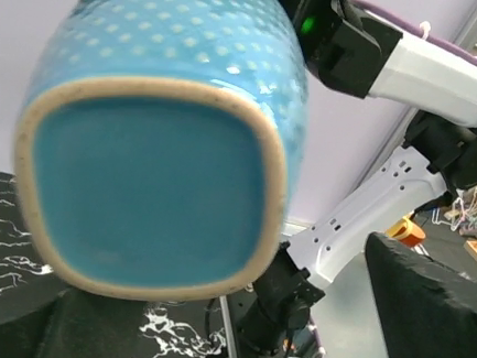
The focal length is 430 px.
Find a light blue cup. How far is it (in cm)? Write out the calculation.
Location: (161, 127)
Edges: (29, 92), (298, 168)
Size in the image = √((298 - 29)² + (168 - 92)²) = 280 px
Physical size ≈ 4.9 cm
Depth = focal length · physical size / size in the image = 430 · 4.9 / 280 = 7.5 cm
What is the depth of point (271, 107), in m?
0.077
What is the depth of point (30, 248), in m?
0.555
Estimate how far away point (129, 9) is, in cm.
8.3
